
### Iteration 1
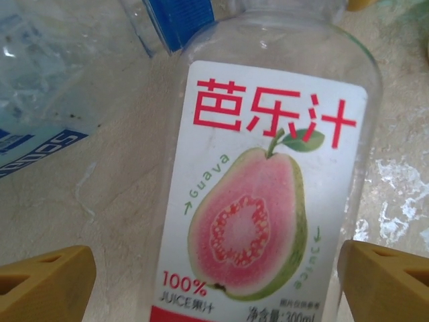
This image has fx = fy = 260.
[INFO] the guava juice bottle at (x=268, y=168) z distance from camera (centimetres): 7
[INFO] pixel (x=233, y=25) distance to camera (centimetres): 8
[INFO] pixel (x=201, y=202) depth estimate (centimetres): 7
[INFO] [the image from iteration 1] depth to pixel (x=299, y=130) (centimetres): 7

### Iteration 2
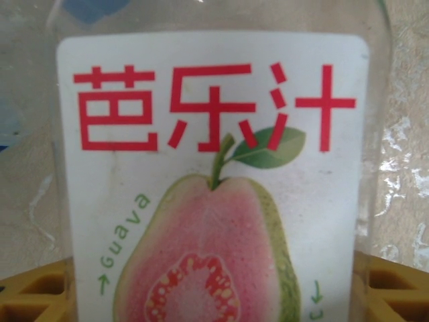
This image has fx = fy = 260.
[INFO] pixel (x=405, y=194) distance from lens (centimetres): 9

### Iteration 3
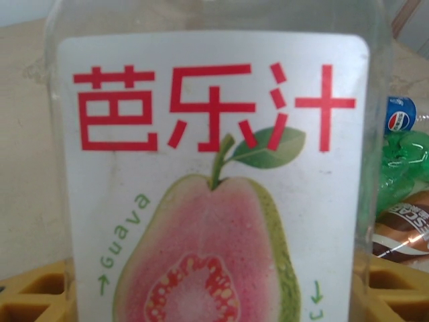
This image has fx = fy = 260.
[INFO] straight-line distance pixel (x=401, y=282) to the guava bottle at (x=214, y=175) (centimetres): 5
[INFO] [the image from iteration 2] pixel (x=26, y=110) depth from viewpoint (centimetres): 9
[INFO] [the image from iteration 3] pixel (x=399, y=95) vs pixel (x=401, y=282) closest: pixel (x=401, y=282)
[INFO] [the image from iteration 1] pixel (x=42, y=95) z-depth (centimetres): 8
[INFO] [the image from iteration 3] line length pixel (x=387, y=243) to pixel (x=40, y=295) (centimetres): 29
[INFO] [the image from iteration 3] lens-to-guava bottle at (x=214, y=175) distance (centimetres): 6
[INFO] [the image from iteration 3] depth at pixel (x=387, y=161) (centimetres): 30
